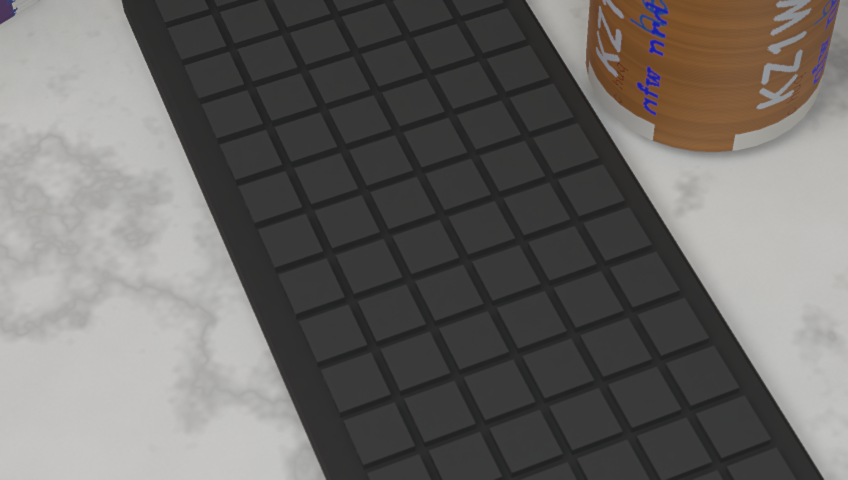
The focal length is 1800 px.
The distance between the lens and the spot at pixel column 308, row 335 is 54cm.
In the real scene, the spot at pixel column 411, row 269 and the spot at pixel column 308, row 335 are separated by 4cm, point to point.
The range from the camera to the spot at pixel column 411, row 269 is 56cm.
The spot at pixel column 655, row 82 has a depth from the camera of 58cm.
